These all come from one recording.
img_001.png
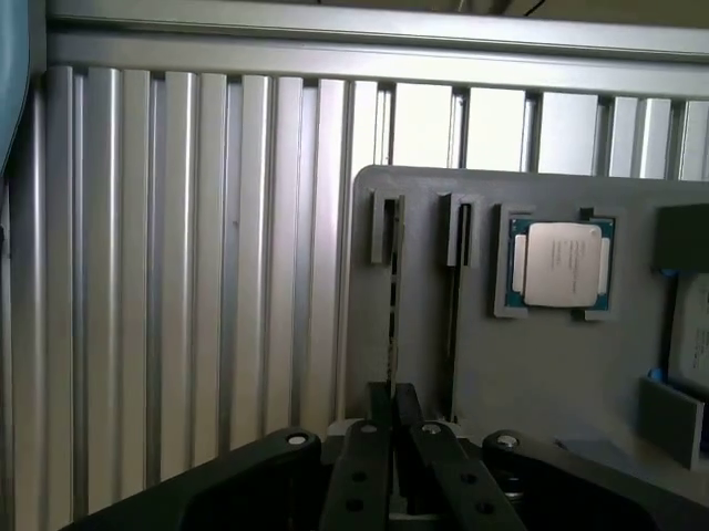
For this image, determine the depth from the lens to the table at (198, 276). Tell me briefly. About 235 millimeters from the camera.
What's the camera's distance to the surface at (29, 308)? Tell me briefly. Looks like 235 millimeters.
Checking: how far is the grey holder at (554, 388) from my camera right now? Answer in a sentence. I'd estimate 236 millimeters.
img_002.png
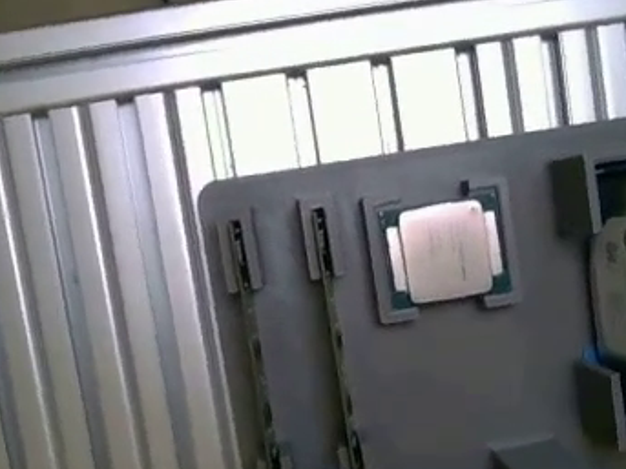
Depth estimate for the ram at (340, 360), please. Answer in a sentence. Its depth is about 325 millimeters.
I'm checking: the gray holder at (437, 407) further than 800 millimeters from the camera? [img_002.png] nope
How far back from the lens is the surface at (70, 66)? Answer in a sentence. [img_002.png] The camera is 338 millimeters from the surface at (70, 66).
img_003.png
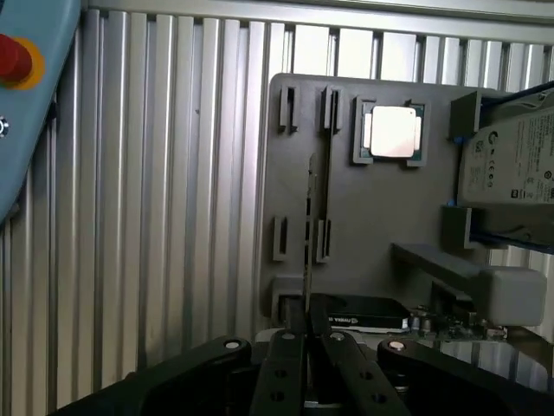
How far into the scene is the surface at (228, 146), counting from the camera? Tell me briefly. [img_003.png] Maybe 303 millimeters.
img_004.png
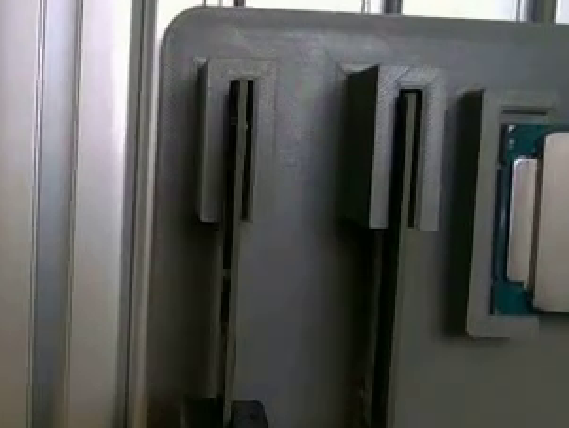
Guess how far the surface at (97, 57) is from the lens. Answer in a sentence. That's 179 millimeters.
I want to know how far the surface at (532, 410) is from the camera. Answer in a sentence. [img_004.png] It's about 199 millimeters away.
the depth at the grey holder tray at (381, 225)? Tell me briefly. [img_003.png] 307 millimeters, roughly.
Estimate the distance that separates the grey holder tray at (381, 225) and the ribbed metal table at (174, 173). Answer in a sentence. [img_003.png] My estimate is 191 millimeters.
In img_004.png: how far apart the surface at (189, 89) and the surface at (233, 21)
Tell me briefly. Looks like 19 millimeters.
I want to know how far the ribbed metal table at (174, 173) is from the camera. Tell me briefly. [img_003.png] Estimated at 302 millimeters.
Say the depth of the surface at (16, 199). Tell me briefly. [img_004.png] 179 millimeters or so.
